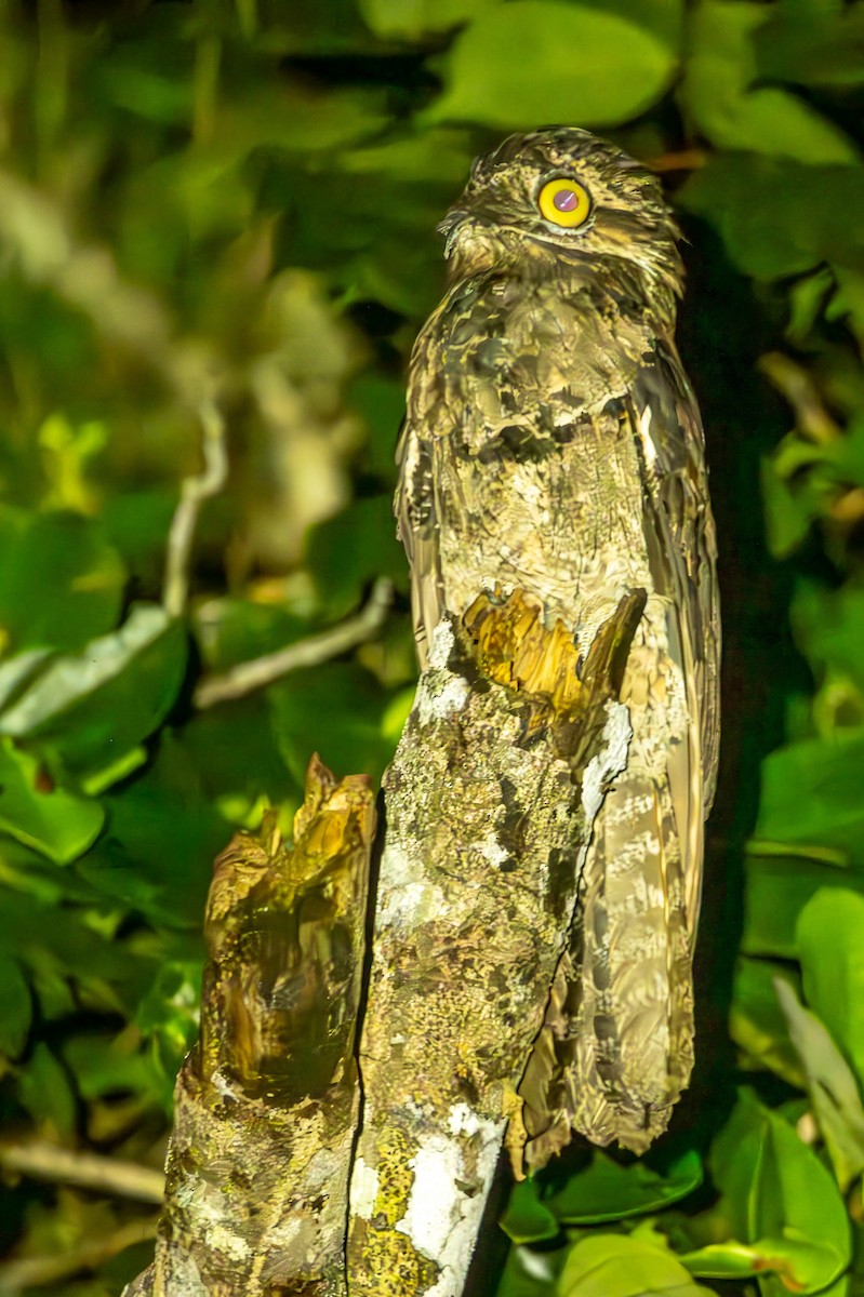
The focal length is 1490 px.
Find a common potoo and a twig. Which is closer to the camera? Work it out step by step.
Common potoo: pixel (583, 533), depth ≈ 48.8 cm
Twig: pixel (194, 506), depth ≈ 58.3 cm
Compare the depths: 48.8 < 58.3
Answer: common potoo
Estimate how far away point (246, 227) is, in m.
0.58
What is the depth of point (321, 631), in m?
0.58
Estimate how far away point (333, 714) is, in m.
0.57
